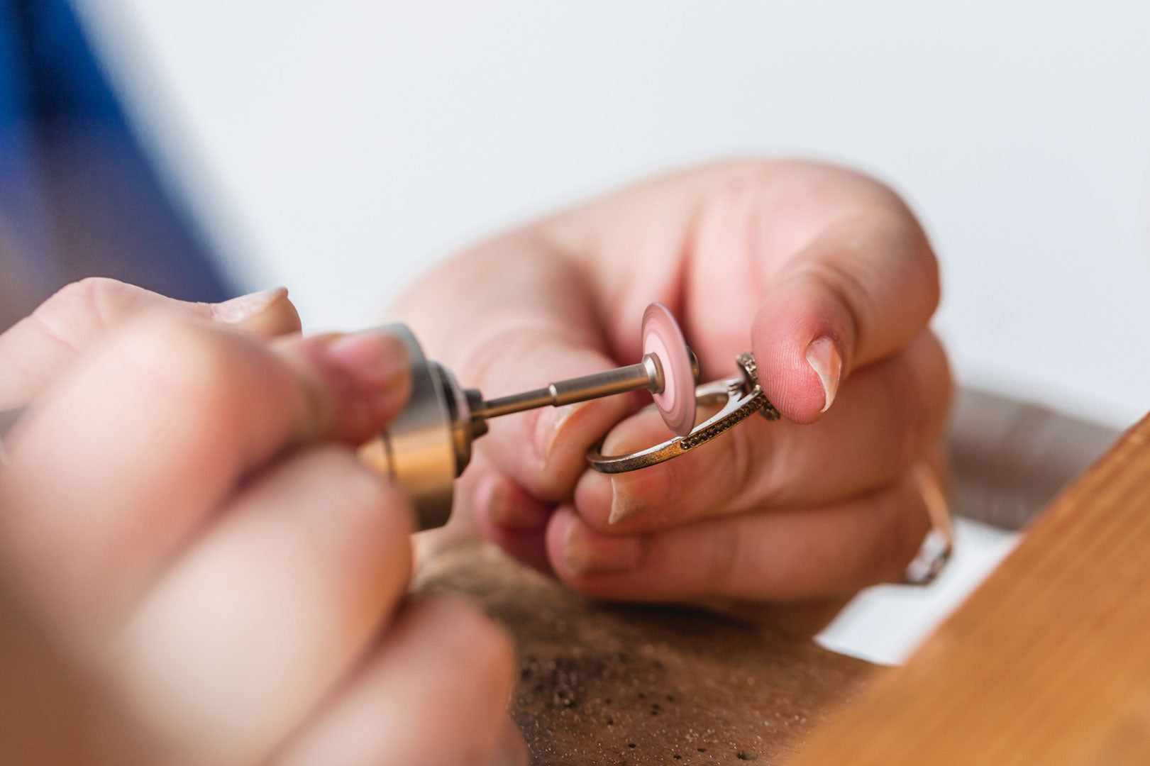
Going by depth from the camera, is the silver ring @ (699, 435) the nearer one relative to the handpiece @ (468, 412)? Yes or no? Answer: no
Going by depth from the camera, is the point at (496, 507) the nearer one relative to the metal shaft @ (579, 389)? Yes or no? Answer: no
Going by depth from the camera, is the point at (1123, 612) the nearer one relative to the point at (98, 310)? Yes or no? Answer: yes
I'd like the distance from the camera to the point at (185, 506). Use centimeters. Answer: 13.4 centimetres from the camera.
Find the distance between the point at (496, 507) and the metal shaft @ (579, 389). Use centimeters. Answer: Around 6.5 centimetres, point to point.
